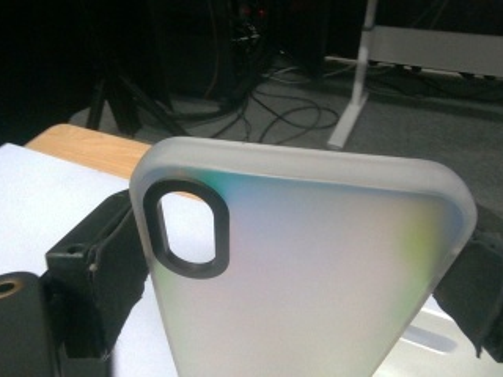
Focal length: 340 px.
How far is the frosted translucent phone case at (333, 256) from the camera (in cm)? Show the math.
Physical span: about 6.7 cm
Opposite edges: (145, 256), (456, 256)
Apparent span = 456 - 145 = 311 px
Depth = focal length * physical span / apparent span = 340 * 6.7 / 311 = 7.3 cm
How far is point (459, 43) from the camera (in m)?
1.320
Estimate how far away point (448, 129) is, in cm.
153.6
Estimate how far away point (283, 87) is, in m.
1.908
